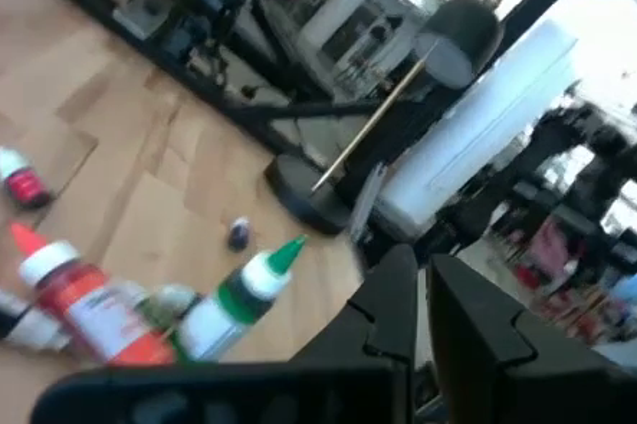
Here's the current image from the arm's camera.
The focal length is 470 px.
Prompt: How far are you from the green-bodied bottle located at column 222, row 318? Measure from the fingertips. Use centimetres.
Response: 15.7 centimetres

Prompt: In a straight line, how far is the red-capped food coloring bottle located at column 13, row 170 from the fingertips (centimetres)?
Response: 25.0 centimetres

